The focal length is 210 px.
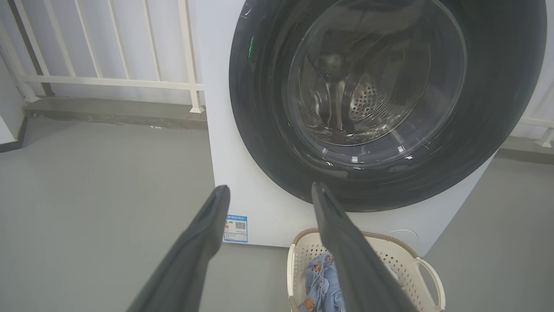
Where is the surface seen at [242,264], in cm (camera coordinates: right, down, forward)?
(-9.5, 26.7, 58.4)

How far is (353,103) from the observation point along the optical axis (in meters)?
0.43

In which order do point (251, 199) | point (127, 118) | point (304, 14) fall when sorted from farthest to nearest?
1. point (127, 118)
2. point (251, 199)
3. point (304, 14)

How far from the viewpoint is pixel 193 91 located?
3.877ft

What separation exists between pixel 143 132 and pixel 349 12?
1.28 metres

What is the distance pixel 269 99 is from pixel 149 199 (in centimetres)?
64.5

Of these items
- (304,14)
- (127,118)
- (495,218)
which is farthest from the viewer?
(127,118)

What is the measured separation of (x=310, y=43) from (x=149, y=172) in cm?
85.2

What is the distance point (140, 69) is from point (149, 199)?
809 mm

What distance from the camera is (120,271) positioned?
1.766 ft

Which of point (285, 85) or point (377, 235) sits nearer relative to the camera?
point (285, 85)

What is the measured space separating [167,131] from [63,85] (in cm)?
70.8

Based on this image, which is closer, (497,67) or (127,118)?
(497,67)

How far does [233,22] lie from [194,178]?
690mm

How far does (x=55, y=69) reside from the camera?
1100 millimetres

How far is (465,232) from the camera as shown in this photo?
737 millimetres

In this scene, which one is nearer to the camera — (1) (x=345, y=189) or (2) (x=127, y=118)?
(1) (x=345, y=189)

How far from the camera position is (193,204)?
76.4cm

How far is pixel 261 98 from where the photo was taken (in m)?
0.37

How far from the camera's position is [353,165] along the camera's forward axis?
0.46 metres

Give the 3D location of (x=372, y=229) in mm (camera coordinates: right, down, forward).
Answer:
(248, 163, 552)

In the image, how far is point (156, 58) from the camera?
1.09 metres

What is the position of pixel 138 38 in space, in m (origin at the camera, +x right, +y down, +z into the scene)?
(-0.707, -0.659, 1.050)
